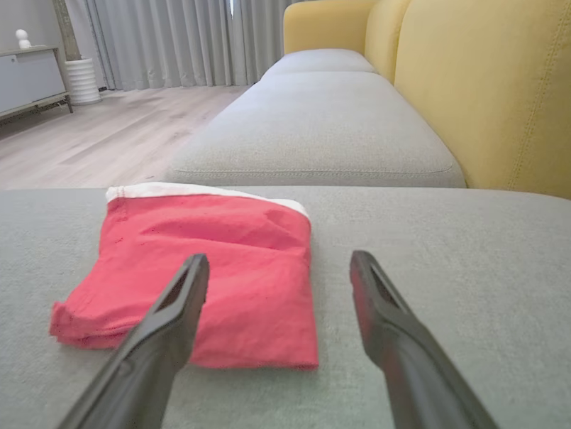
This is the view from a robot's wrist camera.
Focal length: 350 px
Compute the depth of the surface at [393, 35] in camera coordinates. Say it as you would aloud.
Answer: one hundred fifty-four centimetres
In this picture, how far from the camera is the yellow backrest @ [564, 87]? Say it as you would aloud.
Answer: forty-seven centimetres
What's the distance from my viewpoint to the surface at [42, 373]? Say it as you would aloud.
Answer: twenty centimetres
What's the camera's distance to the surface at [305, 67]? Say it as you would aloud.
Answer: one hundred seventy-one centimetres
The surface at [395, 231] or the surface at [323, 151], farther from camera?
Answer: the surface at [323, 151]
